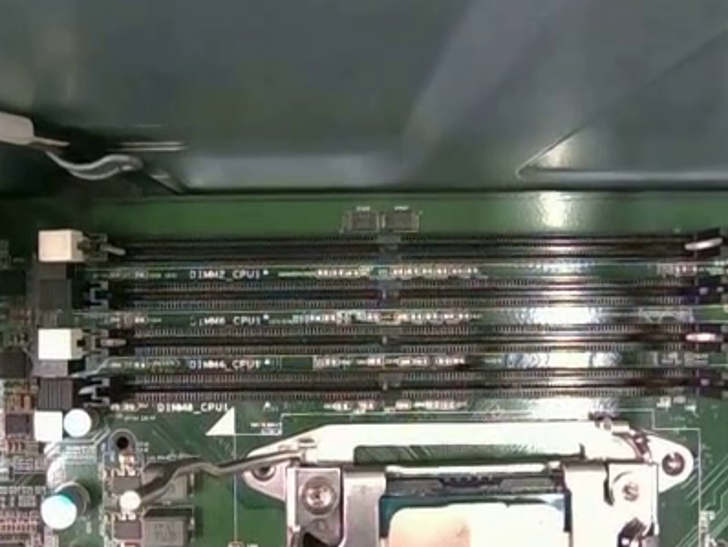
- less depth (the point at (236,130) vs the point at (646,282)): point at (236,130)
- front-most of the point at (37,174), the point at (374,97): point at (374,97)
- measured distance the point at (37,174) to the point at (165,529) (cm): 8.2
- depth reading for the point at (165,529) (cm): 15.4
